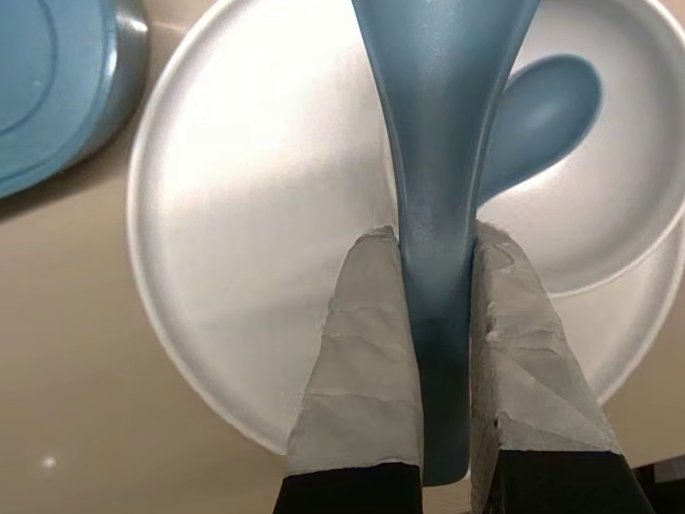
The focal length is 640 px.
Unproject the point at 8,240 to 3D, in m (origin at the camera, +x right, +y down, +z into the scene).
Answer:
(-0.142, -0.007, 0.279)

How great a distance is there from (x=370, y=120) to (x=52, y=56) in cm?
11.9

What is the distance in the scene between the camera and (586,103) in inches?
9.50

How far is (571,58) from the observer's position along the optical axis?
0.775 feet

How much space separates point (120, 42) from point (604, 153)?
18.8cm

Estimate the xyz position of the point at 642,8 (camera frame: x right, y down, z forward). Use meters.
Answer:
(0.095, -0.079, 0.200)

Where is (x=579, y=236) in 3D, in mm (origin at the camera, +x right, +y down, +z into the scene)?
(99, -9, 263)

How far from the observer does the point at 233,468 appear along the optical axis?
0.30 meters

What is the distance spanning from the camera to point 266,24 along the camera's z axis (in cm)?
25.0

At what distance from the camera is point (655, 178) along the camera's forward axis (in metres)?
0.24

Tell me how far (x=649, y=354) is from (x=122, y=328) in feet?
0.79

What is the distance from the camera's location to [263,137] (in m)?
0.26

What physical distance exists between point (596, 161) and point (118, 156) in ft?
0.65

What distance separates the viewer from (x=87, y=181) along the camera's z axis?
0.896 ft

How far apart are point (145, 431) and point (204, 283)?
8.1cm

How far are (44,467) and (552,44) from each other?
0.29m

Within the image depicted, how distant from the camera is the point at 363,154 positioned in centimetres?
26.5

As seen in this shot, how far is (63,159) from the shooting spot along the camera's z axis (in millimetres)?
228
